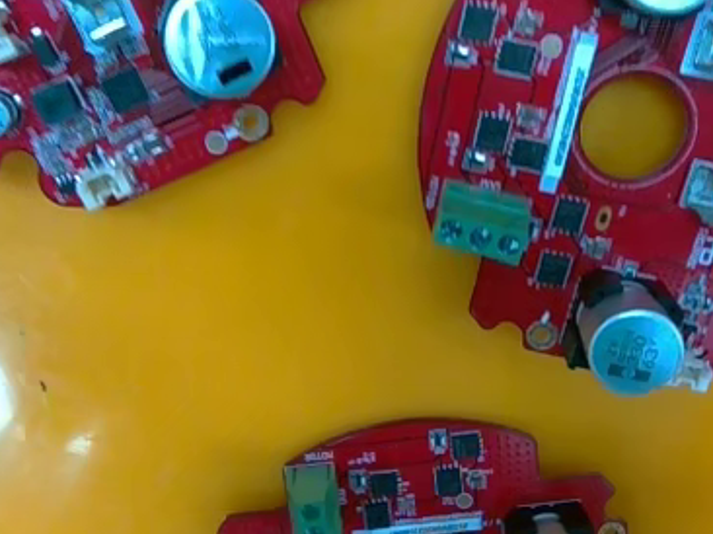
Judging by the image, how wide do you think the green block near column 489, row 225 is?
1.5 cm

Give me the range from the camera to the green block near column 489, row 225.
12.7 cm

